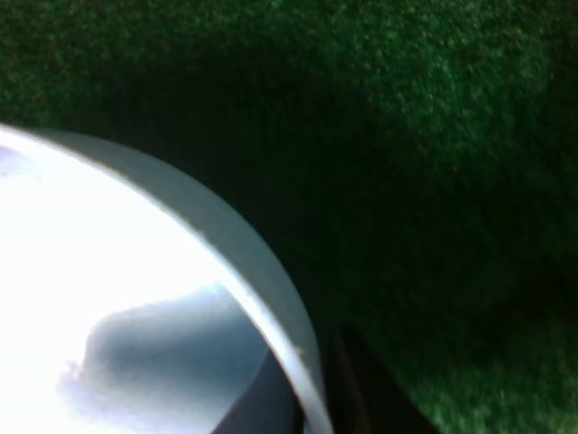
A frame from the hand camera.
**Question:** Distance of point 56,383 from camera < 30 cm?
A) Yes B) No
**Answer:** A)

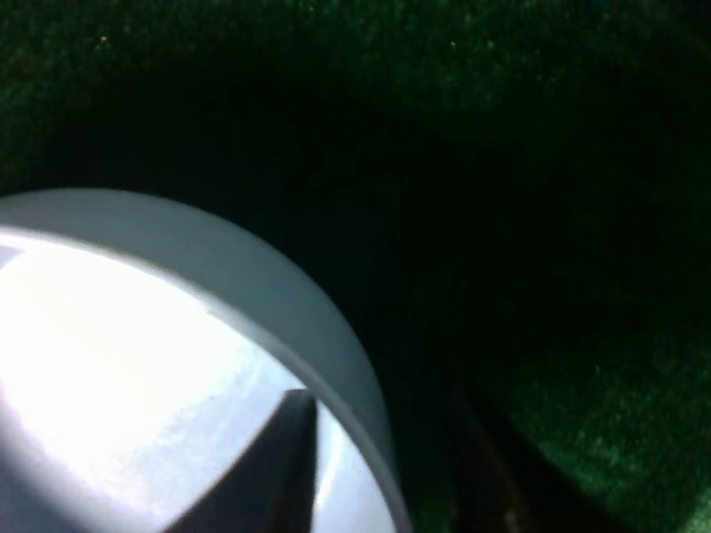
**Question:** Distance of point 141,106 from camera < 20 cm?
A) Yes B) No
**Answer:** A)

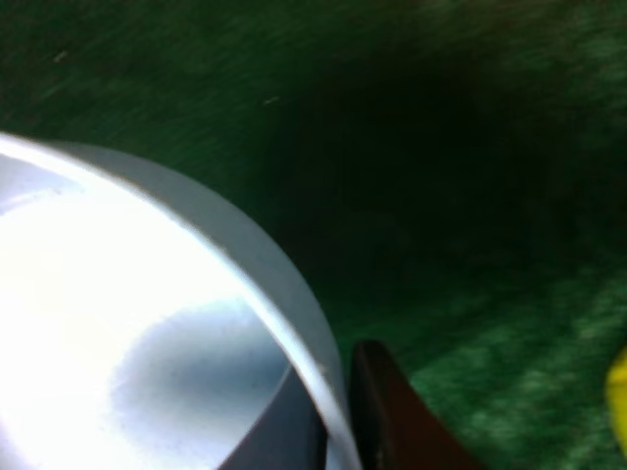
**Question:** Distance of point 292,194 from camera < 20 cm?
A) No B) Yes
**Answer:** A)

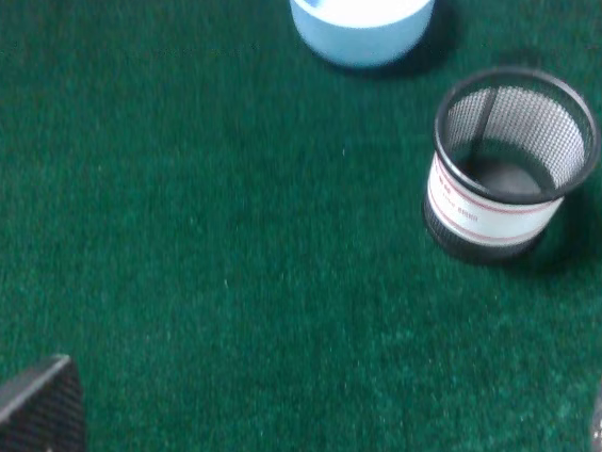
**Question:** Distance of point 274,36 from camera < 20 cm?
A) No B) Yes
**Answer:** A)

